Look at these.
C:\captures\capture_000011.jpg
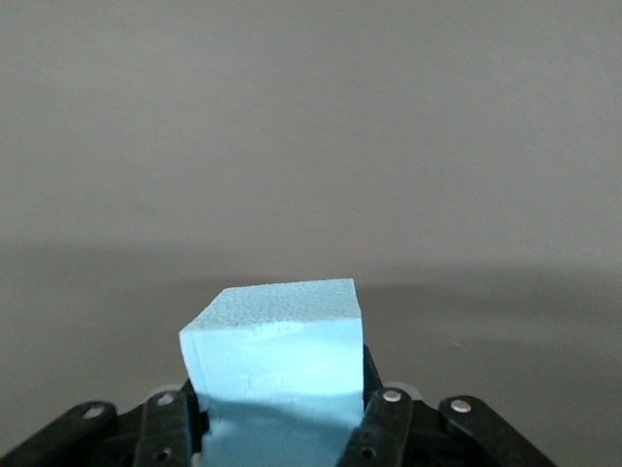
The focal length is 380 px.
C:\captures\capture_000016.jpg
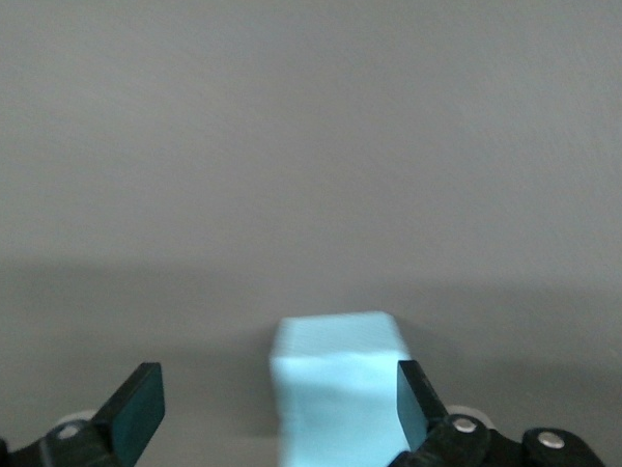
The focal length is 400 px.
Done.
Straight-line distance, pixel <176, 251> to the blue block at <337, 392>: 12.5 cm.
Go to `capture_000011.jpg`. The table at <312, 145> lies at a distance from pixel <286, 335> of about 14.5 cm.
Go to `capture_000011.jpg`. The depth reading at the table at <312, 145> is 24.1 cm.
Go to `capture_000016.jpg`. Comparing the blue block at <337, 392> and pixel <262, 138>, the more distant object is pixel <262, 138>.
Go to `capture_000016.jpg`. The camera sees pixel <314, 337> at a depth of 22.1 cm.
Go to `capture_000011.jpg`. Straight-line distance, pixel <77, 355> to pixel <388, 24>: 31.5 cm.
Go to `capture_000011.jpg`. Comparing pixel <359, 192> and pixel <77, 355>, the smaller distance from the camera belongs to pixel <359, 192>.
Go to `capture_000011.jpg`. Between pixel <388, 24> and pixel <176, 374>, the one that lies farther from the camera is pixel <176, 374>.
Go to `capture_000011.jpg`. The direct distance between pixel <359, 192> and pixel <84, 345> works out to 23.1 cm.
